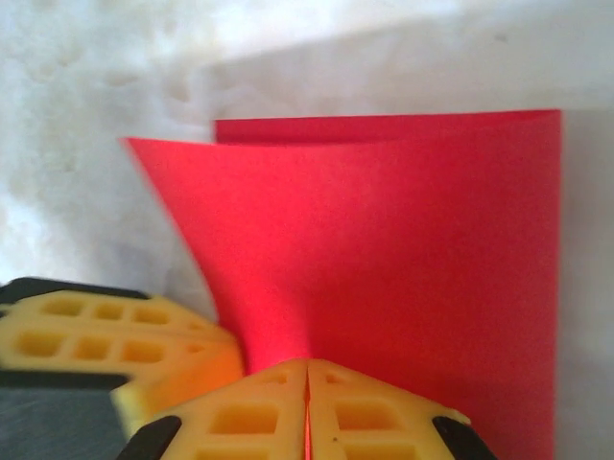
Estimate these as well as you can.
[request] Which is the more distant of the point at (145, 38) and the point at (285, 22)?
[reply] The point at (145, 38).
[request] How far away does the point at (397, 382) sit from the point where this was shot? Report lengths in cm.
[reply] ~8.3 cm.
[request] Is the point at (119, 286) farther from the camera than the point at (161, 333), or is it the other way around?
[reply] The point at (119, 286).
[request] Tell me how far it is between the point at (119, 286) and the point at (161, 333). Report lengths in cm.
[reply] ~6.1 cm.
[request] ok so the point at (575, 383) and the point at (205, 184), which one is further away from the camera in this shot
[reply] The point at (205, 184).
